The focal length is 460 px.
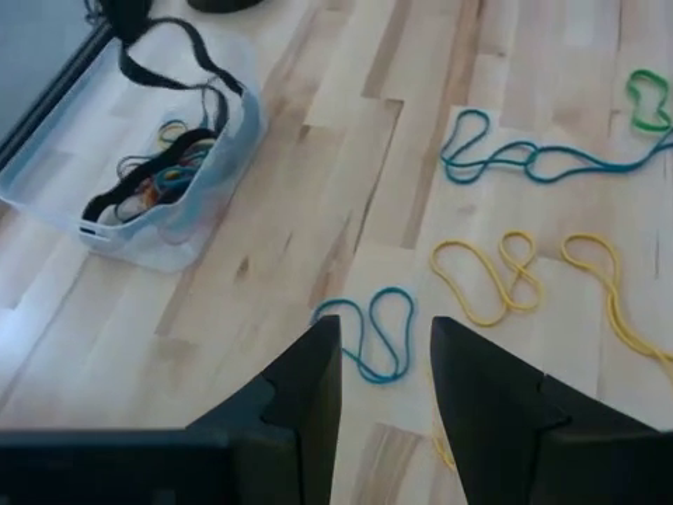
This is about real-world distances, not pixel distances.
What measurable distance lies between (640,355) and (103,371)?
36.8cm

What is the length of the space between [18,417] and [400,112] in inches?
15.28

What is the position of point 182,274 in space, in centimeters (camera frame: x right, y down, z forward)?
(-12.3, 1.7, 36.6)

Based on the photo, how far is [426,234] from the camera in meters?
0.347

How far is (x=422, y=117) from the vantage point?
16.02 inches

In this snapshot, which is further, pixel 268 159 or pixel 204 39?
pixel 204 39

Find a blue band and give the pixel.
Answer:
(379, 326)

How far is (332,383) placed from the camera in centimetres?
8.4

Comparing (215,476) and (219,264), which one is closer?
(215,476)

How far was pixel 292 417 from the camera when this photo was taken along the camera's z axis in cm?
6.1

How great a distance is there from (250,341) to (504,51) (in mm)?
356

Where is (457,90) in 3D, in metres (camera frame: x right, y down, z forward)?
(0.112, -0.149, 0.417)

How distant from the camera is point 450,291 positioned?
321 mm

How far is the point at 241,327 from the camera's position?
334 millimetres

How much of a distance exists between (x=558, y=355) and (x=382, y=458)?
0.130 metres

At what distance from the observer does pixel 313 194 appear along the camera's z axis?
0.384m

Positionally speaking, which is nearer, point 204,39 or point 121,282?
point 121,282

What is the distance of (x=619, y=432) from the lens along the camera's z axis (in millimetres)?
56
